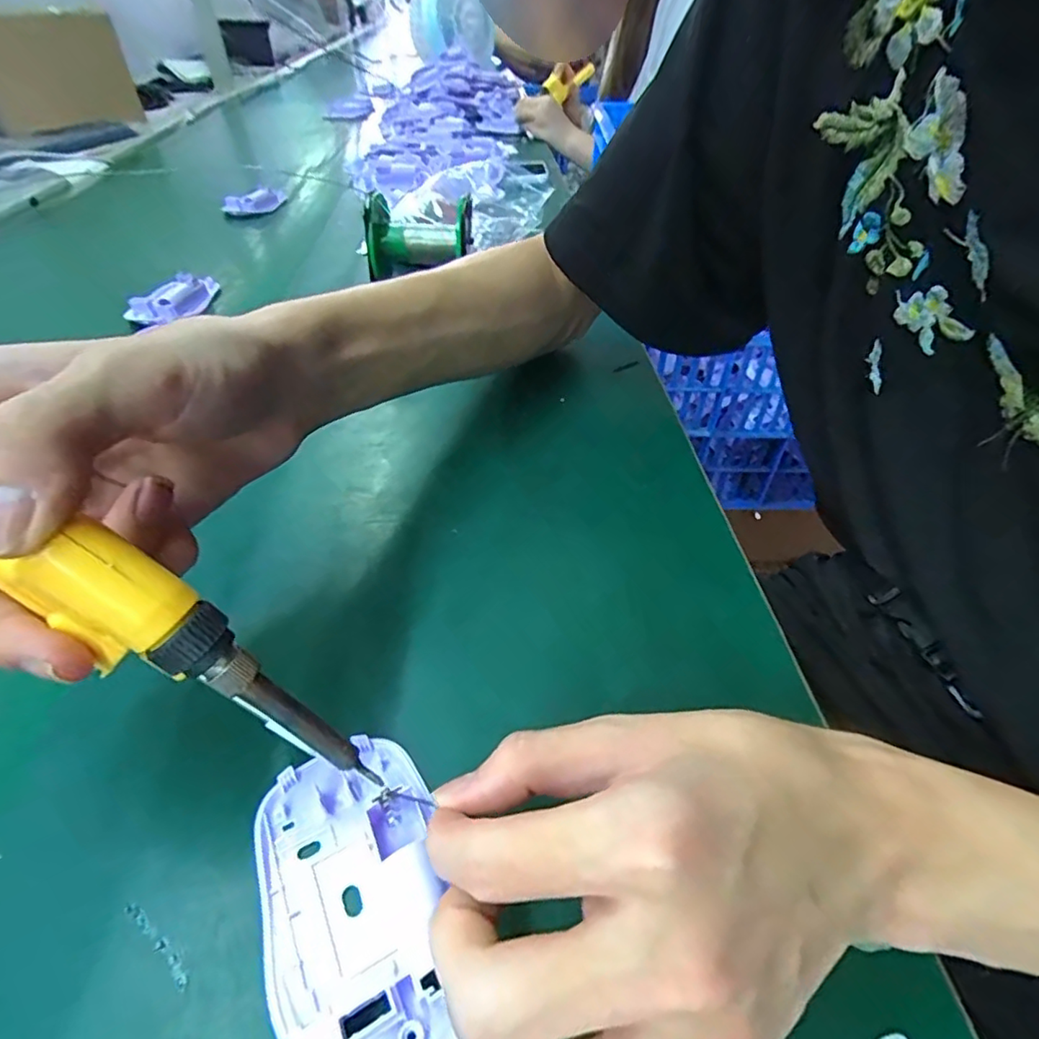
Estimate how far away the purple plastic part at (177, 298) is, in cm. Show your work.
Edge pixels: (123, 314), (220, 287)
True size: about 8.9 cm
Size in pixels = sqrt((220 - 123)^2 + (314 - 287)^2) = 101 px
Focal length: about 560 px
Distance from the camera = focal length * true size / size in pixels = 560 * 8.9 / 101 = 49.3 cm
